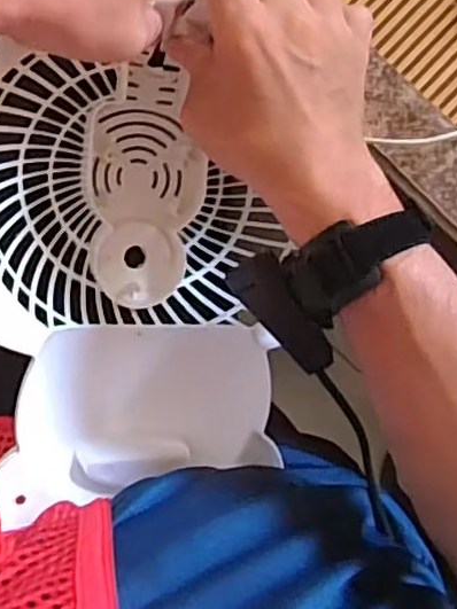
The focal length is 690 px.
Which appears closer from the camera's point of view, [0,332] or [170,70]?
[0,332]

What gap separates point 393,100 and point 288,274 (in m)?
0.140

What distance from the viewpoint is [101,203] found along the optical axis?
457 millimetres

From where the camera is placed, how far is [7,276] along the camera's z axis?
1.293 ft

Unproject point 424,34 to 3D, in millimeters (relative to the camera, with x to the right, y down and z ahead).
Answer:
(123, -170, 411)

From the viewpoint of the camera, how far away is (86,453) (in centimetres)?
43.3

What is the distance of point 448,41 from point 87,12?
0.232m

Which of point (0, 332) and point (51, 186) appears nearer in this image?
point (0, 332)

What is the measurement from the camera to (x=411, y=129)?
0.413 m

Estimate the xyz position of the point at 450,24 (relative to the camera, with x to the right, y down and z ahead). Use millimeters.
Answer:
(140, -177, 409)

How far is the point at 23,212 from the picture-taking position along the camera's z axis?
42.7 centimetres

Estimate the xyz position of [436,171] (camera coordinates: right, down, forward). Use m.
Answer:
(0.128, -0.082, 0.412)

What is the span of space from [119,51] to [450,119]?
0.208m

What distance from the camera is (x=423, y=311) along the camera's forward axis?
0.323 meters

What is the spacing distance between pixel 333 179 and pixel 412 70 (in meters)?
0.126

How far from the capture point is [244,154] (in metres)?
0.354

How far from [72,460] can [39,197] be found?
0.526ft

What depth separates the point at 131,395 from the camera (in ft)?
1.480

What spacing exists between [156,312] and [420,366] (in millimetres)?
196

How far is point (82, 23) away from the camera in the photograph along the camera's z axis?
11.86 inches
